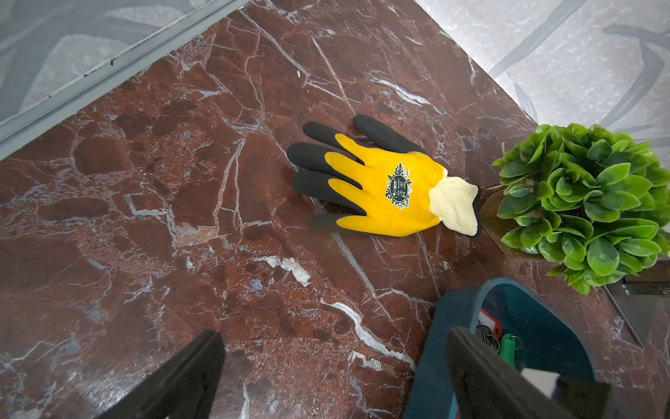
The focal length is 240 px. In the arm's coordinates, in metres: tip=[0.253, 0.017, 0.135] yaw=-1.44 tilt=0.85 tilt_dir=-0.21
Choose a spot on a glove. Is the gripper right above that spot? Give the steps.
Glove: at (399, 189)
Going straight down, the gripper lands at: (282, 314)
Error right in the image: about 0.116 m
Error up in the image: about 0.118 m
Image right, in the arm's axes = (cos(yaw), sin(yaw)) = (cos(-1.44), sin(-1.44)) = (0.130, -0.991)
Image up, in the arm's axes = (-sin(yaw), cos(yaw)) = (0.991, 0.130)
Move = error right * image right + error up * image up = 0.116 * (0.130, -0.991) + 0.118 * (0.991, 0.130) = (0.132, -0.100) m
Target = tip + move = (0.253, 0.017) + (0.132, -0.100) = (0.385, -0.083) m
Distance to move = sqrt(0.132^2 + (-0.100)^2) = 0.166 m
Lined up (within 0.02 m)? 0.166 >= 0.02, so no
